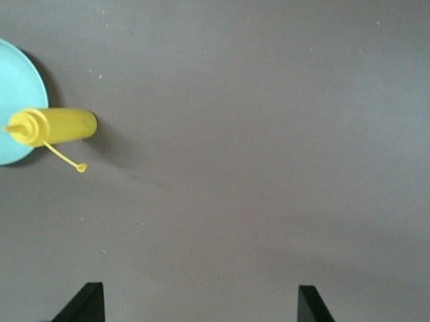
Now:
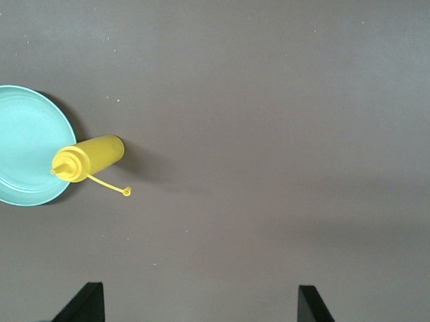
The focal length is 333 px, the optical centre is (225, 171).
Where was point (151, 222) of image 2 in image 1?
[108, 207]
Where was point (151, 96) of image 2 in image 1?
[134, 79]
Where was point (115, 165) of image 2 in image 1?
[83, 141]
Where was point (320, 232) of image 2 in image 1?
[278, 253]
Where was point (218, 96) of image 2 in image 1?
[202, 93]
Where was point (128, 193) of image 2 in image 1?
[82, 170]
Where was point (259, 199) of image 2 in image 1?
[222, 206]
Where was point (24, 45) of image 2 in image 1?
[17, 0]
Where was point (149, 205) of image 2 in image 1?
[110, 190]
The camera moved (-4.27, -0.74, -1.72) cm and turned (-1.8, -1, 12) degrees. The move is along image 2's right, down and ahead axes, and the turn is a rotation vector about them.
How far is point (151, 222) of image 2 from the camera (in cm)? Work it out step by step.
Same point in image 1: (108, 207)
Lens distortion: small
Without the rotation = (108, 207) rotated by (1.8, 1, -12) degrees = (124, 219)
Parallax in x = 124 - 151 = -27 px
Pixels from centre = 124 - 225 = -101 px
Depth = (focal length * move right - pixels from centre * move ahead) / parallax = (333 * (-4.27) - (-101) * (-1.72)) / (-27) = (-1421.91 - 173.72) / (-27) = -1595.63 / (-27) = 59.1 cm
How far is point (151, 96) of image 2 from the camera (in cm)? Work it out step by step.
Same point in image 1: (134, 79)
Lens distortion: small
Without the rotation = (134, 79) rotated by (1.8, 1, -12) degrees = (121, 89)
Parallax in x = 121 - 151 = -30 px
Pixels from centre = 121 - 225 = -104 px
Depth = (focal length * move right - pixels from centre * move ahead) / parallax = (333 * (-4.27) - (-104) * (-1.72)) / (-30) = (-1421.91 - 178.88) / (-30) = -1600.79 / (-30) = 53.4 cm
